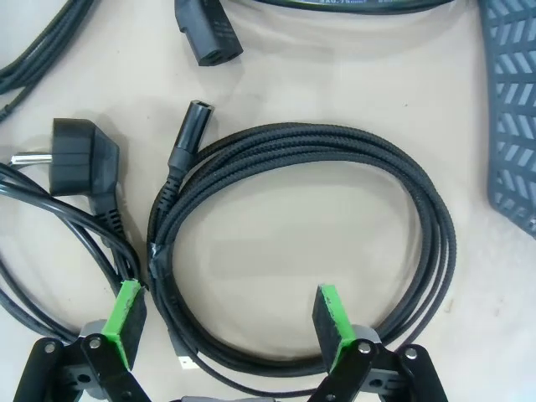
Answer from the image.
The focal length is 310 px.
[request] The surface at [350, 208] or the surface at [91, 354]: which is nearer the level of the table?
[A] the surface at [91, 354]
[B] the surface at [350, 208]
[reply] [B] the surface at [350, 208]
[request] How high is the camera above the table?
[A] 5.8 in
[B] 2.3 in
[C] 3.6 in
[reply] [A] 5.8 in
